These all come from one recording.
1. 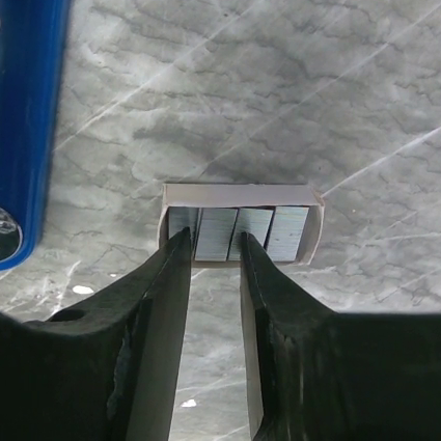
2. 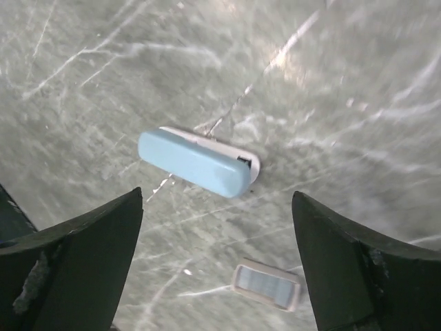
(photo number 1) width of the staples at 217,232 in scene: 1.2 cm
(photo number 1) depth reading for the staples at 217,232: 15.2 cm
